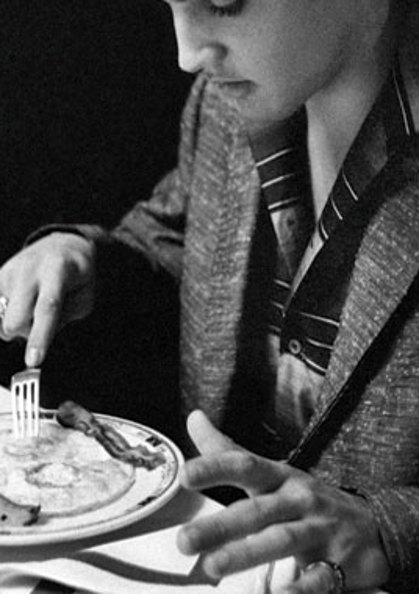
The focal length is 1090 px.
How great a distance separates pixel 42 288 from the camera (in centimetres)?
148

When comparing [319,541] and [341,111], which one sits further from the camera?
[341,111]

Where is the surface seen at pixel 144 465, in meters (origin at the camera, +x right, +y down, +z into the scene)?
(-0.07, 0.18, 1.18)

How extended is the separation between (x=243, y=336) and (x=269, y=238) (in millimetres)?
144

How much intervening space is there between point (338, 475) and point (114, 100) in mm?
692

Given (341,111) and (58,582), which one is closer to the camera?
(58,582)

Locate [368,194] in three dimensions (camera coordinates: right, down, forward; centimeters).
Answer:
(20, -13, 136)

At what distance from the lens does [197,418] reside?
977mm

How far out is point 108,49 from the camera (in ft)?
5.33

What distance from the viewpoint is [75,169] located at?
1.73 m

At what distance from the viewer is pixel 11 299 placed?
148 cm

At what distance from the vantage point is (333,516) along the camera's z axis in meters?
0.96

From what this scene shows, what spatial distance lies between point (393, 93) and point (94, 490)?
0.61 meters

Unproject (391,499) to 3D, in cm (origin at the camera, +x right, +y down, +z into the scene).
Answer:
(17, 19, 103)

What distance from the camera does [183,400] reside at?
1714mm

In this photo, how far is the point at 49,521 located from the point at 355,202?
0.57 m

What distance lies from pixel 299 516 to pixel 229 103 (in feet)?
2.80

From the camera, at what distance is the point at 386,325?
129 cm

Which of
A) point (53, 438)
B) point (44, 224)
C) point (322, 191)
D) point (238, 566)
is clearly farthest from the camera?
point (44, 224)

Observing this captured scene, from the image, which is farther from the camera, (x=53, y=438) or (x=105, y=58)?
(x=105, y=58)

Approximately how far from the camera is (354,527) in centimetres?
97

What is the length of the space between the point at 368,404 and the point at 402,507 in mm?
308

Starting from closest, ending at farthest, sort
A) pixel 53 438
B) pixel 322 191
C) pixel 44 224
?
pixel 53 438, pixel 322 191, pixel 44 224
